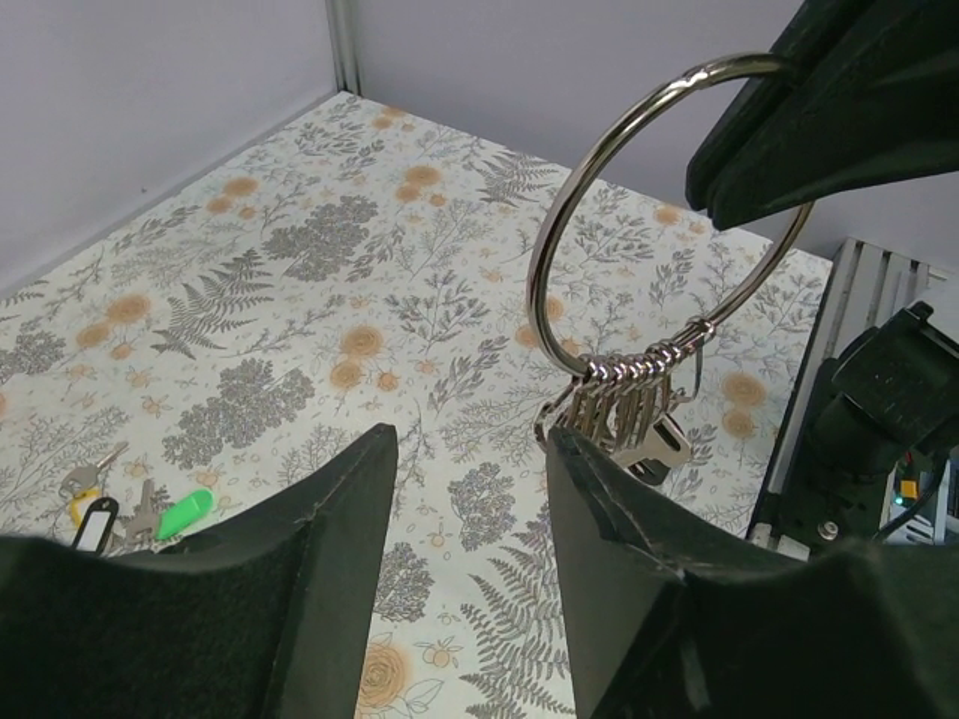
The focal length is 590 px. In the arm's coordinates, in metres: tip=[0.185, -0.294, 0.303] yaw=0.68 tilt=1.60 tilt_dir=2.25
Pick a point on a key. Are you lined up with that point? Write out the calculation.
Key: pixel (81, 480)
Spot straight below the gripper: (451, 699)
Offset right in the picture ~ -0.293 m
Offset up in the picture ~ 0.150 m
Picture right, in the arm's axes = (cos(yaw), sin(yaw)) = (cos(0.68), sin(0.68)) = (0.778, 0.629)
Picture up, in the arm's axes = (-sin(yaw), cos(yaw)) = (-0.629, 0.778)
Move = offset right * picture right + offset up * picture up = -0.293 * (0.778, 0.629) + 0.150 * (-0.629, 0.778) = (-0.322, -0.068) m
Target = tip + move = (0.185, -0.294) + (-0.322, -0.068) = (-0.137, -0.362) m
Length of the move = sqrt((-0.322)**2 + (-0.068)**2) = 0.329 m
Lined up (within 0.02 m)? 0.329 >= 0.02, so no
